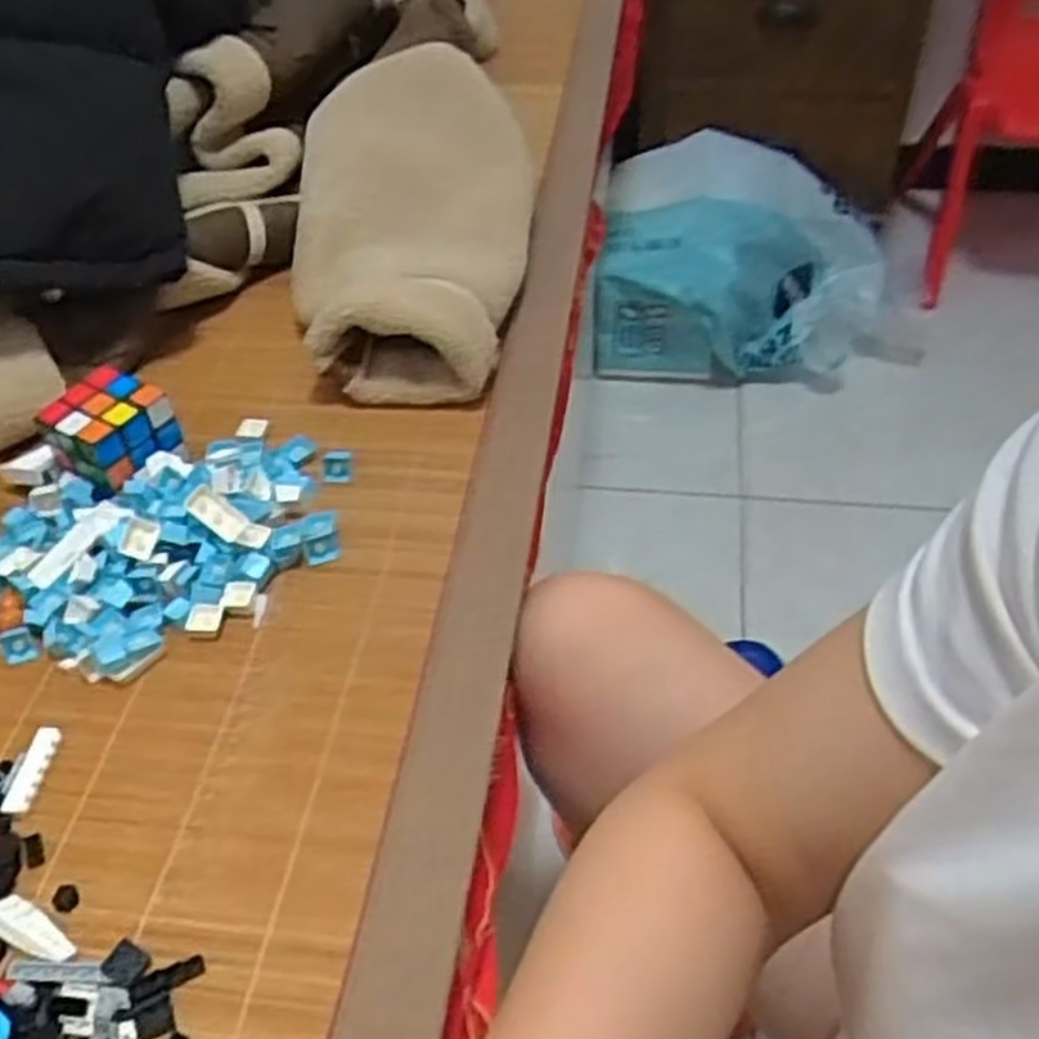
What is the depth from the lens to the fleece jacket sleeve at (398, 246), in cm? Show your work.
Edges: (432, 43), (396, 406)
Physical span across the view ≈ 29.1 cm
Span in the image = √((432 - 396)² + (406 - 43)²) = 365 px
Focal length ≈ 1020 px
Distance = focal length · physical span / span in the image = 1020 · 29.1 / 365 = 81.3 cm
